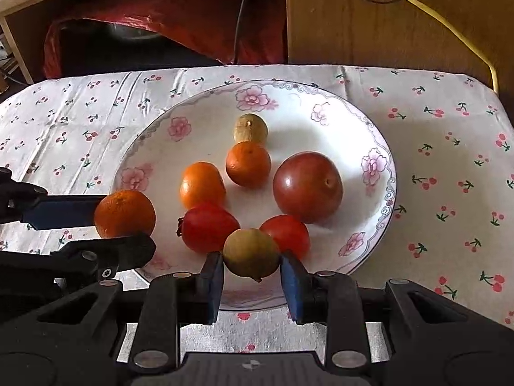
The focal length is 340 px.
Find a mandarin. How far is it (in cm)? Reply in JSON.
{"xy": [201, 182], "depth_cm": 20.6}
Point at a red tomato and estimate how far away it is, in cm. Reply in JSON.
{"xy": [204, 230], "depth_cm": 18.8}
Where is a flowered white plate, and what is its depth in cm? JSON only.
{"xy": [302, 117], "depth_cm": 25.7}
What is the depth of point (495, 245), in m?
0.178
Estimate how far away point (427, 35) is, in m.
0.267
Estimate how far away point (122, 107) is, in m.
0.314
